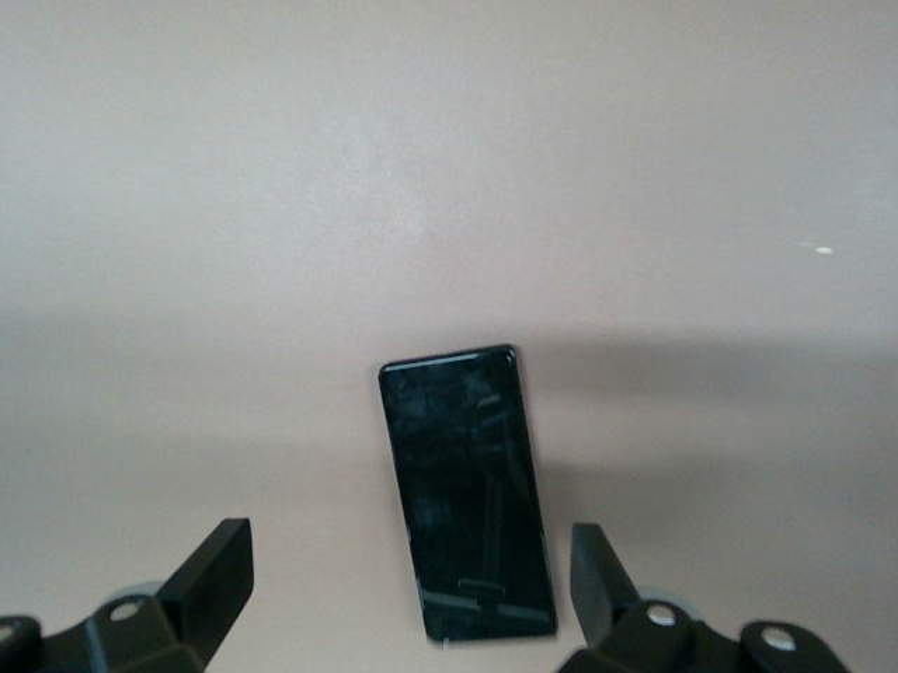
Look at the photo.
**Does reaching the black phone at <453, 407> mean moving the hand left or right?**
Right

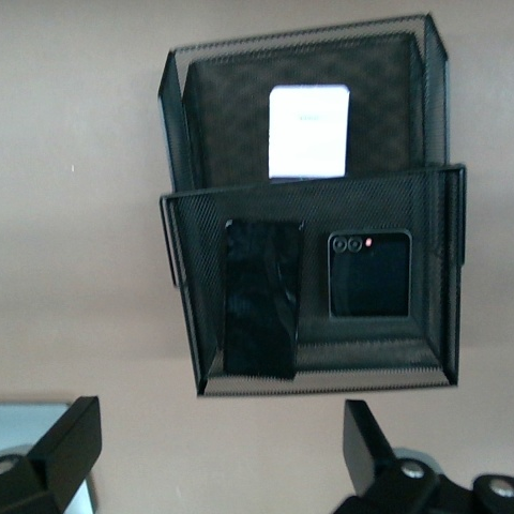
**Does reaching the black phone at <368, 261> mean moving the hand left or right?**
Right

